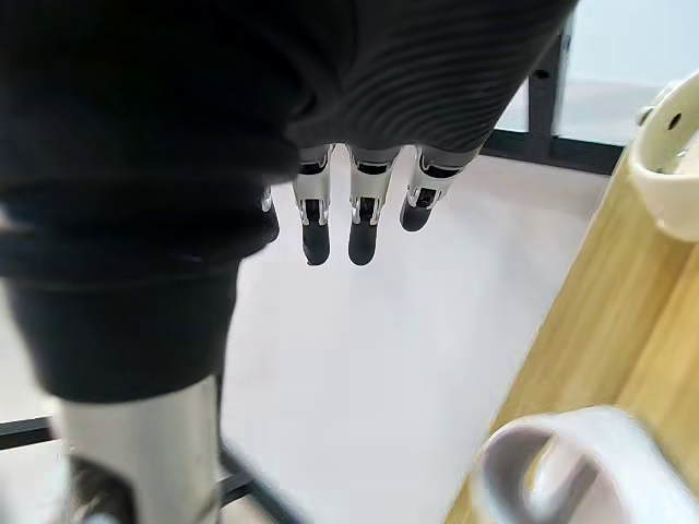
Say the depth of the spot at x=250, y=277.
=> 60cm
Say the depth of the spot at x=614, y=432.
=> 17cm
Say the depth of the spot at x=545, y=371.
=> 31cm
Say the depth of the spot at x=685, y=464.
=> 15cm
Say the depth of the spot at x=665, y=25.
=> 38cm
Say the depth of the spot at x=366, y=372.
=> 46cm
